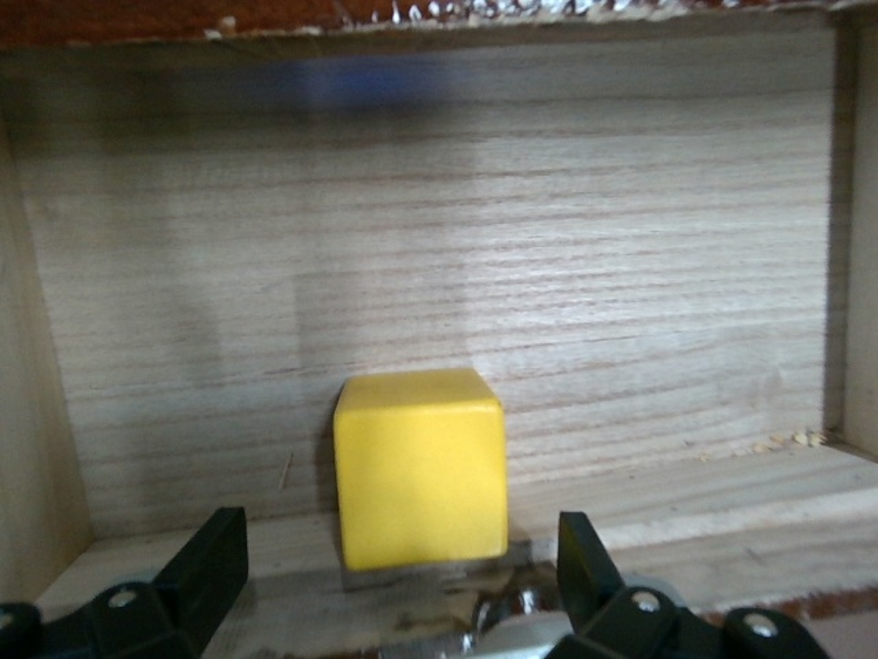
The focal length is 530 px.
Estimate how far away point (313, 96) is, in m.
0.177
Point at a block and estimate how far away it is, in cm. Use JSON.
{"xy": [420, 464], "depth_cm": 14.9}
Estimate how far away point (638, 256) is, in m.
0.199
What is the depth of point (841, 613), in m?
0.152
